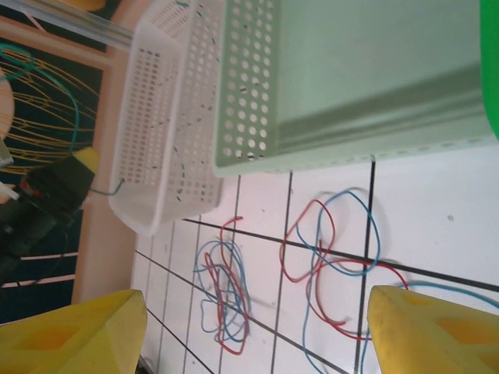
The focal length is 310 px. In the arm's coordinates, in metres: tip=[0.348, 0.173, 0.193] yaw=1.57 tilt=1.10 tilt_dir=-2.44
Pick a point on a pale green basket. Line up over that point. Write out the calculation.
Pale green basket: at (330, 82)
Where the gripper would land: (472, 287)
Gap right in the image ≈ -0.083 m
Gap up in the image ≈ 0.198 m
Image right, in the arm's axes = (cos(yaw), sin(yaw)) = (cos(1.57), sin(1.57)) = (0.001, 1.000)
Image up, in the arm's axes = (-sin(yaw), cos(yaw)) = (-1.000, 0.001)
Move = gap right · image right + gap up · image up = -0.083 · (0.001, 1.000) + 0.198 · (-1.000, 0.001) = (-0.198, -0.083) m
Goal = tip + move = (0.348, 0.173) + (-0.198, -0.083) = (0.150, 0.090) m
Length of the move = √((-0.198)² + (-0.083)²) = 0.215 m
Lined up before moving (within 0.02 m)? 0.215 ≥ 0.02, so no
